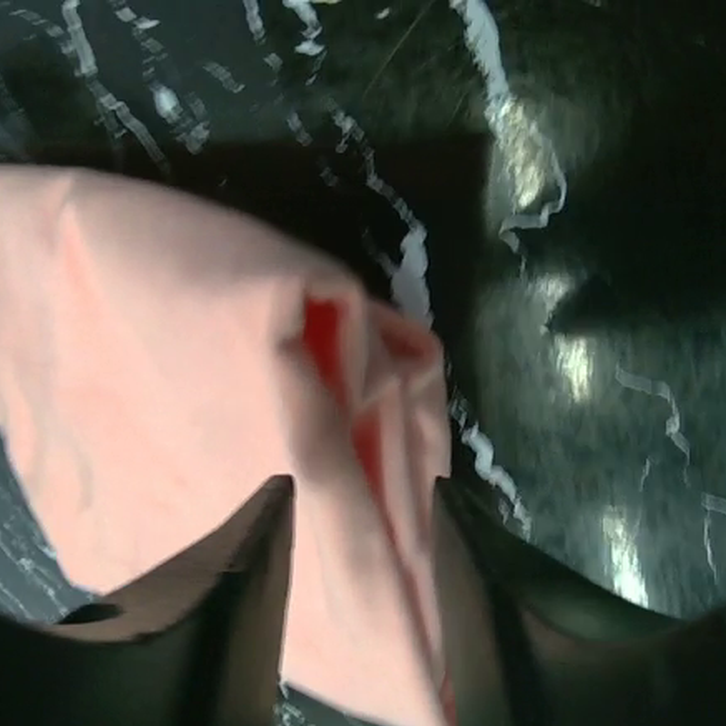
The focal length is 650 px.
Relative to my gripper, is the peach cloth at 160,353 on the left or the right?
Left
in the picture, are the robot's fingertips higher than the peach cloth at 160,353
No
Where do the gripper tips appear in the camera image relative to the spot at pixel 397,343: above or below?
Below
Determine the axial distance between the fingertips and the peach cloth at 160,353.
6 cm
